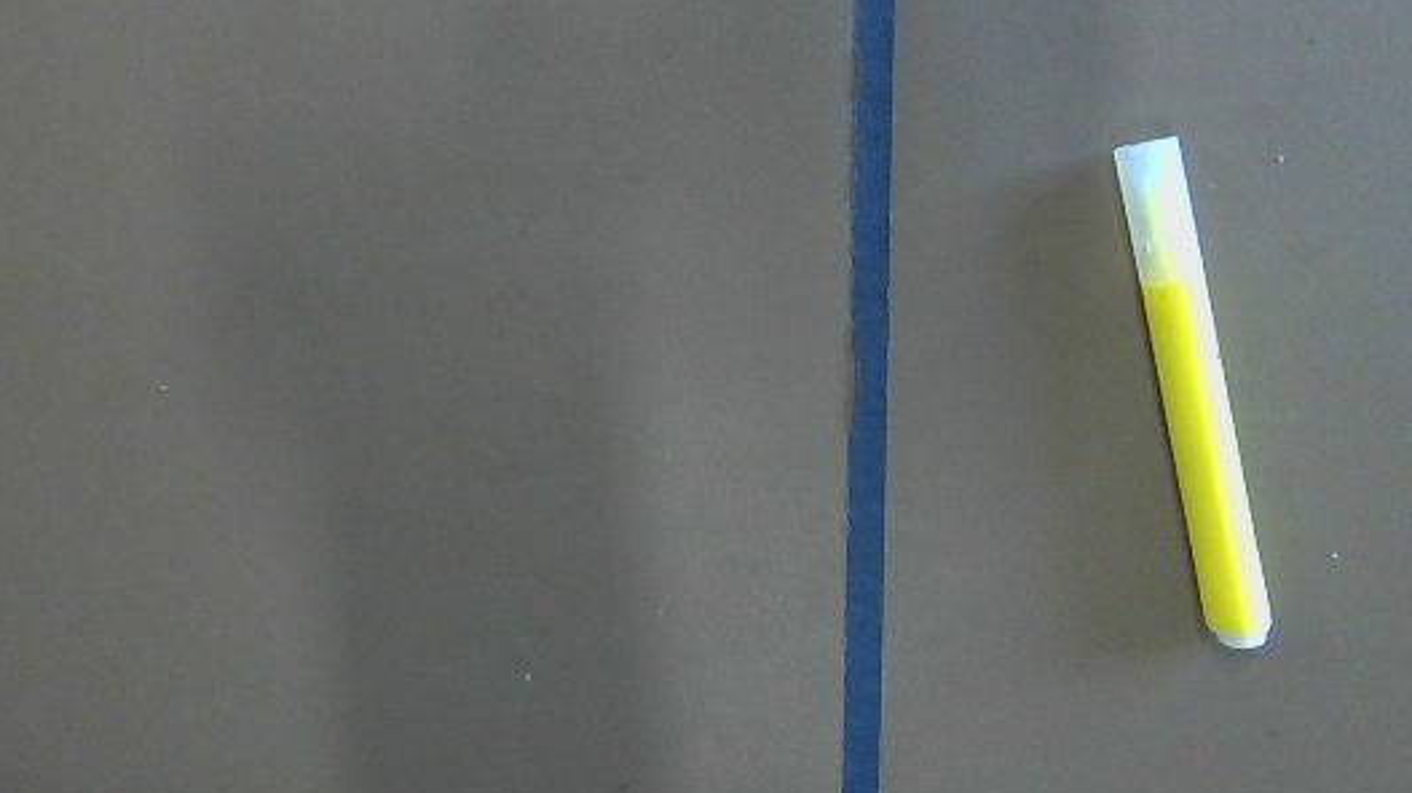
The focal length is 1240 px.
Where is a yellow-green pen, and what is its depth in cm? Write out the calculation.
Location: (1198, 397)
Edges: (1145, 143), (1243, 648)
Size in the image = sqrt((1243 - 1145)^2 + (648 - 143)^2) = 514 px
True size: about 13.3 cm
Depth = focal length * true size / size in the image = 1240 * 13.3 / 514 = 32.1 cm
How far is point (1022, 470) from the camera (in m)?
0.329
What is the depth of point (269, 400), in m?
0.348
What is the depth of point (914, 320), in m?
0.328
